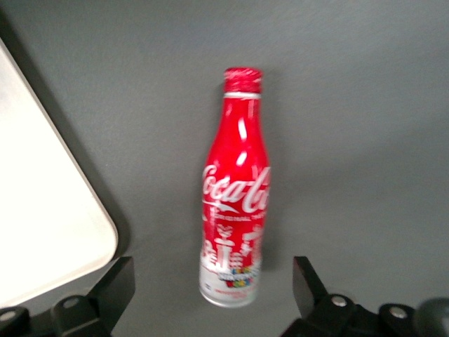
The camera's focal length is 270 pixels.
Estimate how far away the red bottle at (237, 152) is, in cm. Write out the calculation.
Real size ≈ 18.4 cm
Endpoints: (232, 307), (240, 68)
Size in the image = sqrt((240 - 232)^2 + (307 - 68)^2) = 239 px
Depth = focal length * real size / size in the image = 270 * 18.4 / 239 = 20.8 cm
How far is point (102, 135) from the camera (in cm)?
24.2
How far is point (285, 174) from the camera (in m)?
0.246
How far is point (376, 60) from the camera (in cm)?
22.5
